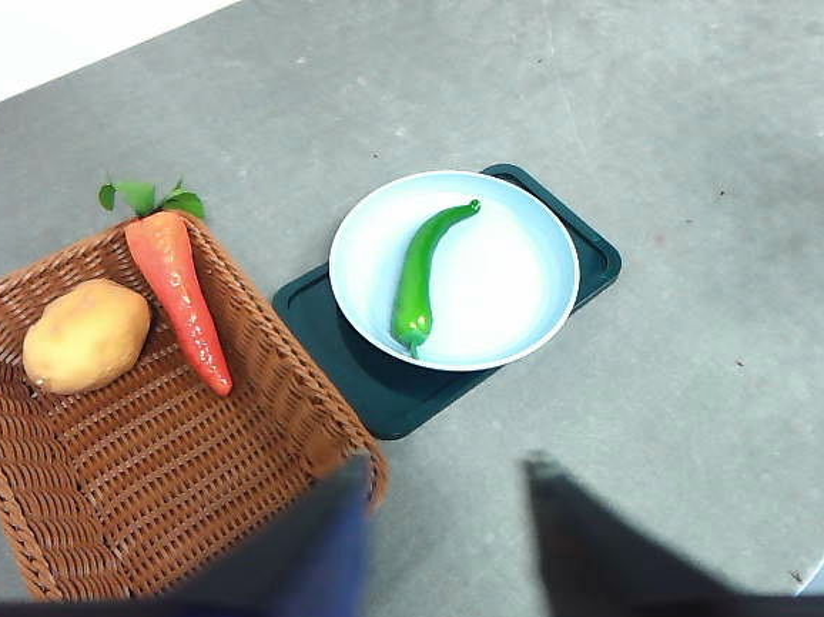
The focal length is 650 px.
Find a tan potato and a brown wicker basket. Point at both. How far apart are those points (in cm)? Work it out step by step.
Tan potato: pixel (87, 338), depth ≈ 42.8 cm
Brown wicker basket: pixel (121, 483), depth ≈ 43.4 cm
Offset in the image plane ≈ 9.9 cm
Depth offset = 43.4 - 42.8 = 0.6 cm
Distance = sqrt(offset in the image plane^2 + depth offset^2) = sqrt(9.9^2 + 0.6^2) = 9.9 cm
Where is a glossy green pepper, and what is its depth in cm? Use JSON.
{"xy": [411, 327], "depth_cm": 48.7}
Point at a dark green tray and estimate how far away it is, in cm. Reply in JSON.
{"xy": [395, 395], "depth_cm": 49.0}
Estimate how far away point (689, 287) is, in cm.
55.7
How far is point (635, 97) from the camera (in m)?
0.685
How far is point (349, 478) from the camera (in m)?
0.116
